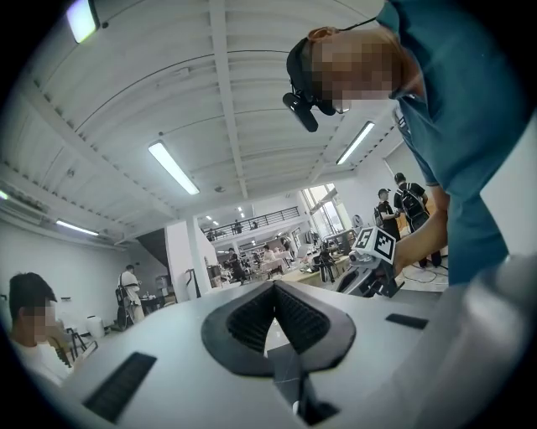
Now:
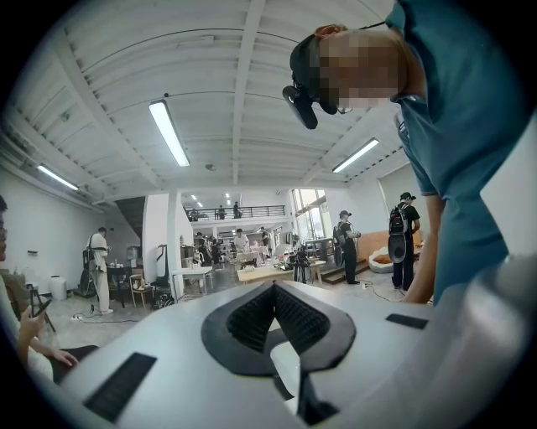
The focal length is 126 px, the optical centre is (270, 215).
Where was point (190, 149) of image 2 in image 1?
[197, 177]
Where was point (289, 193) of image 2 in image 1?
[299, 194]
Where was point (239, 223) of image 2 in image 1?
[257, 233]
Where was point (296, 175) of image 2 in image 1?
[302, 176]
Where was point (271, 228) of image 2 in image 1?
[289, 231]
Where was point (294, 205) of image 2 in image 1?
[307, 204]
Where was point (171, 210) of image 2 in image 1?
[191, 235]
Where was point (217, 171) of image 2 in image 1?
[226, 191]
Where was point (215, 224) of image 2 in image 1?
[234, 239]
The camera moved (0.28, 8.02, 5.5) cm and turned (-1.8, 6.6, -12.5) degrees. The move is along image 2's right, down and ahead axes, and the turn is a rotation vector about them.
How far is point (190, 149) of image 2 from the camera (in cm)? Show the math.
Match in image 1: (197, 177)
Lens distortion: too large to triangulate
Estimated depth ≈ 190.6 cm
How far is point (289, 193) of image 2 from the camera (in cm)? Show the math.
Match in image 1: (299, 194)
Lens distortion: small
Without the rotation = (299, 194) rotated by (1.8, -6.6, 12.5) degrees = (288, 196)
Shift in y = 196 - 193 = 3 px, too small to triangulate
Estimated depth ≈ 499.6 cm
